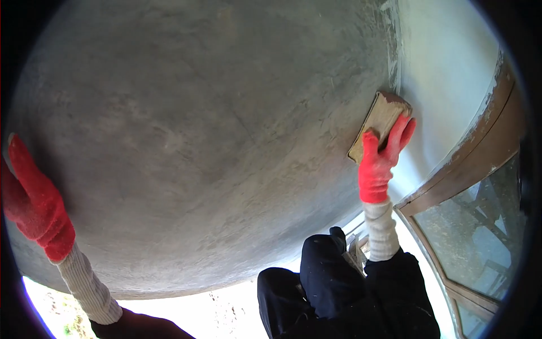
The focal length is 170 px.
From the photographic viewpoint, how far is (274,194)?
0.916 ft

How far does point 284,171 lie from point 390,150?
0.181 m

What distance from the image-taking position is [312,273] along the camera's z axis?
1.458 ft

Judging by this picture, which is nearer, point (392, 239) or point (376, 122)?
point (376, 122)

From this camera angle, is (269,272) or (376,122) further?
(269,272)

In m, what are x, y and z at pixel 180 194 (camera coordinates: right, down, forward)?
(-0.094, 0.022, 0.173)

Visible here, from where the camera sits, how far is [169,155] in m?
0.131

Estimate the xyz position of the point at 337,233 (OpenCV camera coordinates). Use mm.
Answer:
(410, 336, 897)

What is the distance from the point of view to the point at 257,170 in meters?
0.210

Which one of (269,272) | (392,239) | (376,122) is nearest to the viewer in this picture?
(376,122)

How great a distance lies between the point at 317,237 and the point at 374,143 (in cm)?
39.4

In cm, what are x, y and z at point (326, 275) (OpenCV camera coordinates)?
(17.1, 28.9, 41.5)

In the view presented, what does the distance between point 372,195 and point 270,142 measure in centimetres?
21.1

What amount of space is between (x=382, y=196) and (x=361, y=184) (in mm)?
46

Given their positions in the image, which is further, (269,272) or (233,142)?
(269,272)

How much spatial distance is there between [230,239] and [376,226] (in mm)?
296

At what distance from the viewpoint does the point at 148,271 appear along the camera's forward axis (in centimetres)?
28.9

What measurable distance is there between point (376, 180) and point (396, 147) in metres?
0.065

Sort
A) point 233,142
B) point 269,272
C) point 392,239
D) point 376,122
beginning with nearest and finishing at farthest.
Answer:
point 233,142, point 376,122, point 392,239, point 269,272

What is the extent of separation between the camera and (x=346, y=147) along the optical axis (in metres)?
0.284

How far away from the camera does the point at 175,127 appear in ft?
0.382

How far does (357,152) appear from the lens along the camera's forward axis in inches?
11.10

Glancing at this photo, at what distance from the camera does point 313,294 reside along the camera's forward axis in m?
0.422
